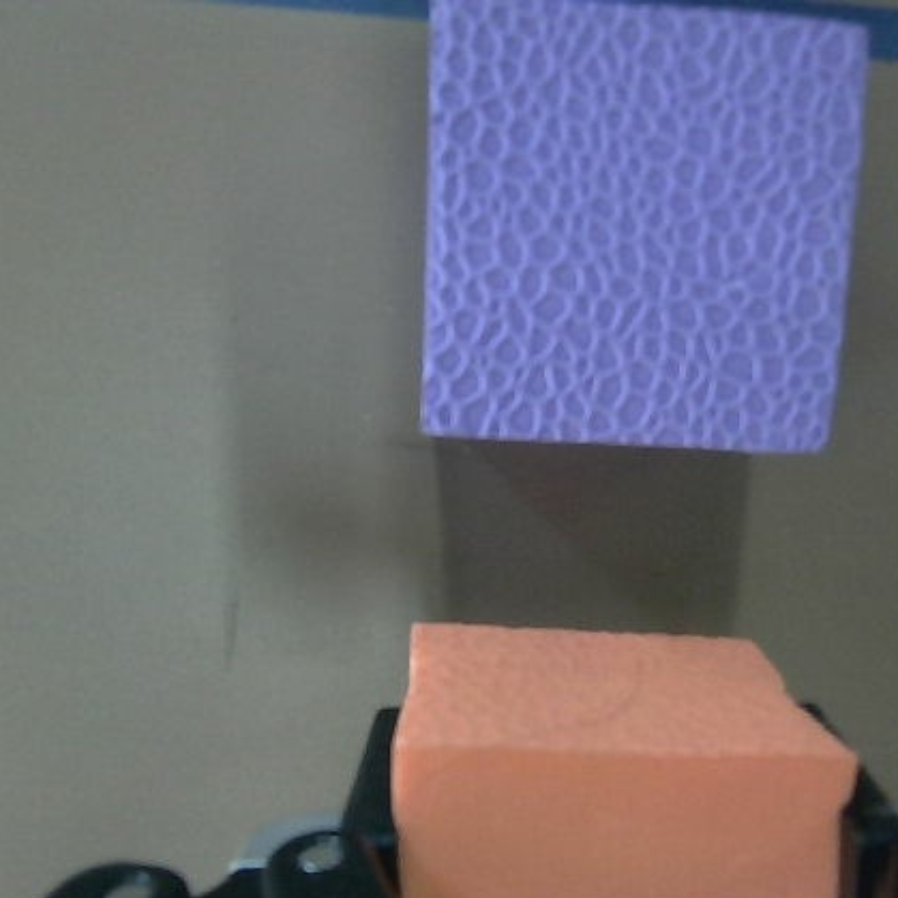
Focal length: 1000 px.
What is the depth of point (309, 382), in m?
0.195
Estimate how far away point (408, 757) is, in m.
0.115
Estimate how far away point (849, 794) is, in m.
0.122
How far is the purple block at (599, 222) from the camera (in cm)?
13.4
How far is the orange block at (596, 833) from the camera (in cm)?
11.6
